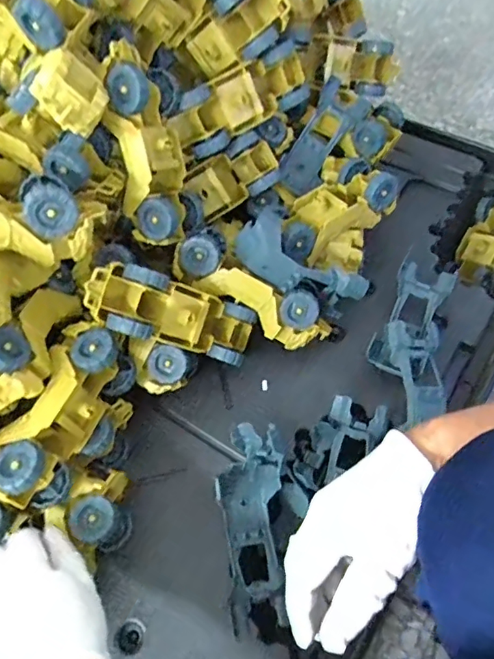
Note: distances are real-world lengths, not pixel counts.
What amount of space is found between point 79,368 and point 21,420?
62 millimetres

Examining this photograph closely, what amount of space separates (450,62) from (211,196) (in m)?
0.586

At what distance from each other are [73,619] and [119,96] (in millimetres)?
417

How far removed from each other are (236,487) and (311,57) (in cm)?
48.4

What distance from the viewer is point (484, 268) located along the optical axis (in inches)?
24.65

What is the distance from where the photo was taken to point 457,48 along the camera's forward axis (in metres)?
0.859

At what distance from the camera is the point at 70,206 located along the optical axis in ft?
1.297

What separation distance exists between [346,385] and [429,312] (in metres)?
0.118

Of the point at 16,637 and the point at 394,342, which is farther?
the point at 394,342

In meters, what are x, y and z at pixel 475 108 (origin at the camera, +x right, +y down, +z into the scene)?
(0.365, -0.354, 0.796)

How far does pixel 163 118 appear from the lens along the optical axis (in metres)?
0.487

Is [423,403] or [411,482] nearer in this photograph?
[411,482]

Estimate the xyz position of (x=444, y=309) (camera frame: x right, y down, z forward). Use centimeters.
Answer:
(21.8, -2.2, 54.6)

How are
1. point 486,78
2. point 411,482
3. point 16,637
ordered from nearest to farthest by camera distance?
1. point 411,482
2. point 16,637
3. point 486,78

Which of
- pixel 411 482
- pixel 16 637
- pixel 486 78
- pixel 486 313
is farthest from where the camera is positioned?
pixel 486 78

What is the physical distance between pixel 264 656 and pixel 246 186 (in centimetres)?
45.4

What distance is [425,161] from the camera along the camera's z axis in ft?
2.107

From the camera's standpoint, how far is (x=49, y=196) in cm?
38.7

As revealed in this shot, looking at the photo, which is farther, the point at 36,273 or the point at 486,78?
the point at 486,78

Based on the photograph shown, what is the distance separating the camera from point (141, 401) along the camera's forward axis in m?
0.527

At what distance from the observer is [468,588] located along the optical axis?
25.1cm

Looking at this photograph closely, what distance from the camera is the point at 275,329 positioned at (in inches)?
19.92

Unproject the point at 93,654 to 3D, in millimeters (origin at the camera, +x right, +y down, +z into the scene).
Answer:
(-101, 214, 327)
